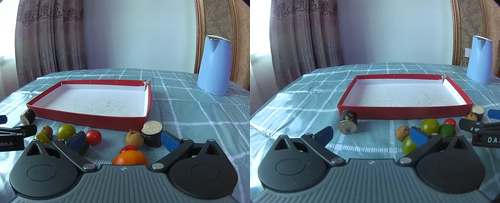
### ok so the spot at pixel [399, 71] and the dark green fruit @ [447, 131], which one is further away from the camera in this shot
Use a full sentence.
Of the spot at pixel [399, 71] and the dark green fruit @ [447, 131], the one sitting further away is the spot at pixel [399, 71].

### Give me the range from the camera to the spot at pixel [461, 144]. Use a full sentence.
The spot at pixel [461, 144] appears at a camera distance of 68 mm.

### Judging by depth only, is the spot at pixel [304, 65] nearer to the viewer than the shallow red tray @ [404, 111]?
Nope.

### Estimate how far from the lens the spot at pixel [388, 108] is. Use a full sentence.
Seen from the camera, the spot at pixel [388, 108] lies at a depth of 216 mm.

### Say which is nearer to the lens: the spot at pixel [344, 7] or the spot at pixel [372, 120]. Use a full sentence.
Between the spot at pixel [344, 7] and the spot at pixel [372, 120], the lens is nearest to the spot at pixel [372, 120].

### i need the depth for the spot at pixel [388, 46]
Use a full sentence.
In this image, the depth of the spot at pixel [388, 46] is roughly 1110 mm.

